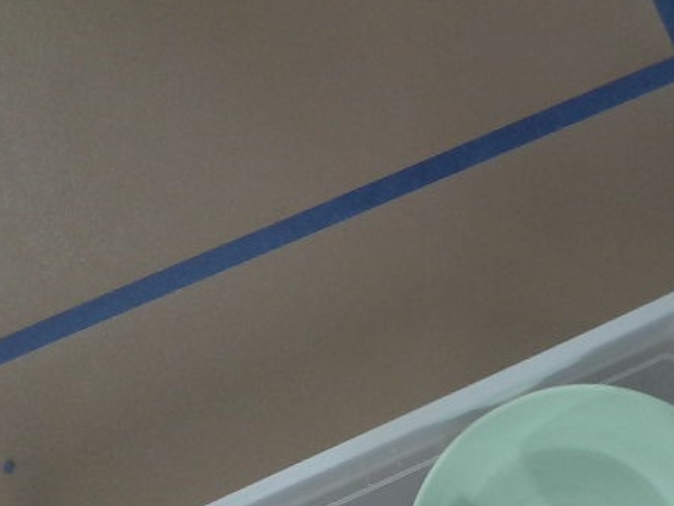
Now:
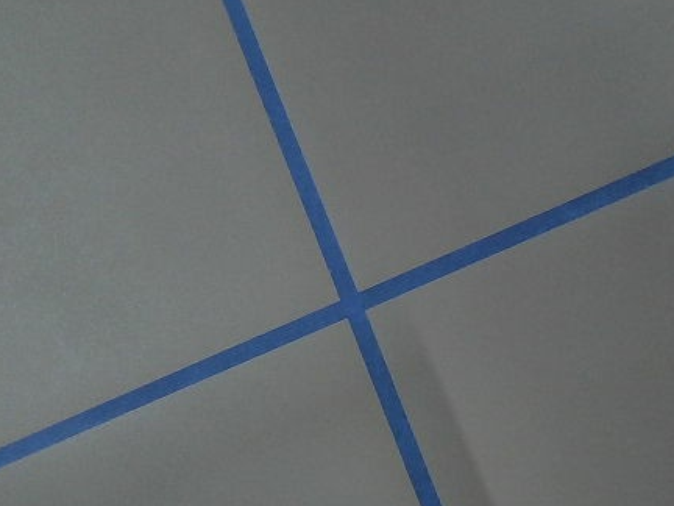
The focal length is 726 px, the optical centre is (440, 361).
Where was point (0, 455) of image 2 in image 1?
[215, 258]
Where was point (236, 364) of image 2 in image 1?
[540, 137]
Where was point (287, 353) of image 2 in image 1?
[610, 123]
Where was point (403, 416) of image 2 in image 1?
out of view
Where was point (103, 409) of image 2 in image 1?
[359, 197]
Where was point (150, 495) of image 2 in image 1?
[428, 306]
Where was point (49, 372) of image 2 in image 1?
[281, 149]
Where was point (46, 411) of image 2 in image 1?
[278, 200]
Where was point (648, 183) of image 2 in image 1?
out of view
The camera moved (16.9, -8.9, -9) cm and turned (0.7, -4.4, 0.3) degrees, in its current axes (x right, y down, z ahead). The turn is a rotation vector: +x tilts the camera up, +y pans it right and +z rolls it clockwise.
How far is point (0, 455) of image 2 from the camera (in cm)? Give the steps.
Same point in image 1: (215, 258)
Lens distortion: small
Corrected for the turn = (215, 258) rotated by (-0.7, 4.4, -0.3) degrees = (275, 270)
Disparity in x = 275 − 0 = 275 px
Pixels from centre = 275 − 440 = -165 px
Depth = (focal length × move right − pixels from centre × move ahead) ÷ disparity = (726 × 16.9 − (-165) × (-9)) ÷ 275 = (12269.4 − 1485) ÷ 275 = 10784.4 ÷ 275 = 39.2 cm
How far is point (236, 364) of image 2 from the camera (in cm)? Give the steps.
Same point in image 1: (540, 137)
Lens distortion: small
Corrected for the turn = (540, 137) rotated by (-0.7, 4.4, -0.3) degrees = (596, 143)
Disparity in x = 596 − 236 = 360 px
Pixels from centre = 596 − 440 = 156 px
Depth = (focal length × move right − pixels from centre × move ahead) ÷ disparity = (726 × 16.9 − 156 × (-9)) ÷ 360 = (12269.4 − (-1404)) ÷ 360 = 13673.4 ÷ 360 = 38.0 cm
